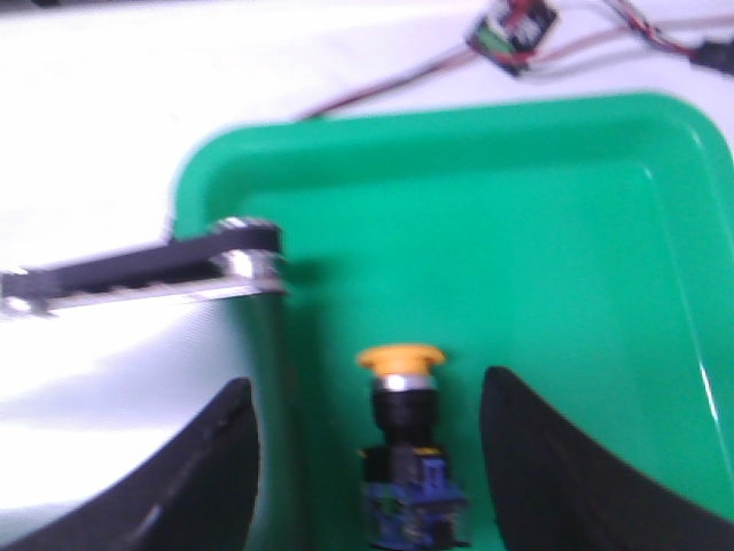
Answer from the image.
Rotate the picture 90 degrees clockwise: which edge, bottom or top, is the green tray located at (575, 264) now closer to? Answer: bottom
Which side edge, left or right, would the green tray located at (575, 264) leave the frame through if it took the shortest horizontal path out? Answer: right
